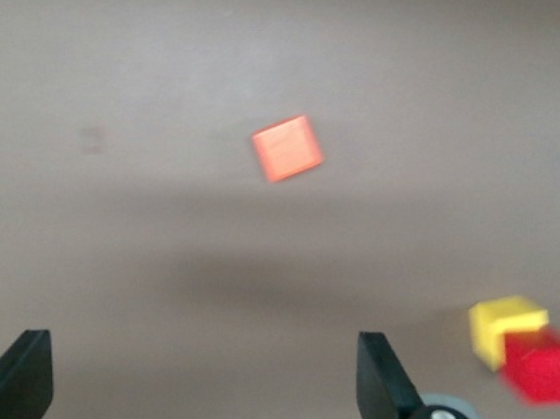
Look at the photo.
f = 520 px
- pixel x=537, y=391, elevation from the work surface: 9 cm
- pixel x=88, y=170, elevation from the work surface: 0 cm
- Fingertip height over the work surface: 39 cm
